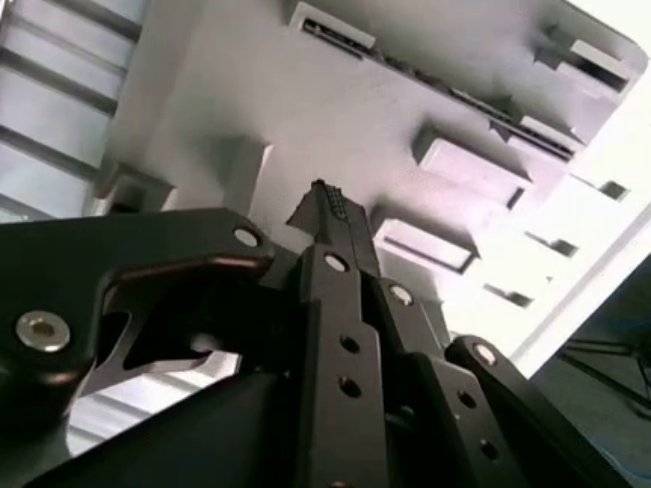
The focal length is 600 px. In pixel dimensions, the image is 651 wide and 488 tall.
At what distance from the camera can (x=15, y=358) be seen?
0.221 ft

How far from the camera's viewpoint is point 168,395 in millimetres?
393

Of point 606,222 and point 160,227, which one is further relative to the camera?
point 606,222

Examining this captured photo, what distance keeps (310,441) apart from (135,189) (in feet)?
0.828

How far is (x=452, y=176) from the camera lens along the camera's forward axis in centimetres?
29.7

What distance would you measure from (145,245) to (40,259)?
0.019m

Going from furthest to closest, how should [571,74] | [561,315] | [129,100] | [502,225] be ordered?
[561,315]
[502,225]
[129,100]
[571,74]

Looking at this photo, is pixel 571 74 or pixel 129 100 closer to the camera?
pixel 571 74

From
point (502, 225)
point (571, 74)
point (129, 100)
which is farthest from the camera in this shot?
point (502, 225)

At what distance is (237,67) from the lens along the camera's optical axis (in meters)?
0.279

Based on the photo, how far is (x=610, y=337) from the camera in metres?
1.272

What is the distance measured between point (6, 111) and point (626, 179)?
0.318 m

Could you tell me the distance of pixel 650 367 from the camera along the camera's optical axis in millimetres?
1228

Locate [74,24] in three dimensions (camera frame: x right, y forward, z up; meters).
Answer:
(-0.118, 0.274, 0.103)

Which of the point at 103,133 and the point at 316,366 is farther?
the point at 103,133

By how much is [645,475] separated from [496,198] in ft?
5.645

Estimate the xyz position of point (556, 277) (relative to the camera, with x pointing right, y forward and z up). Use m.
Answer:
(0.130, 0.347, -0.019)

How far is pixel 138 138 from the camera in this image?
0.968 feet

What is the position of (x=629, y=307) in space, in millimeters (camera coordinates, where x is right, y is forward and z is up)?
(609, 1236, -128)

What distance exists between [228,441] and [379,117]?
0.235m

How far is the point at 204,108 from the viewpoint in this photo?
288 mm

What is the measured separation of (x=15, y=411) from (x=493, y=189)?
10.46 inches

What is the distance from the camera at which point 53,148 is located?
1.000 ft
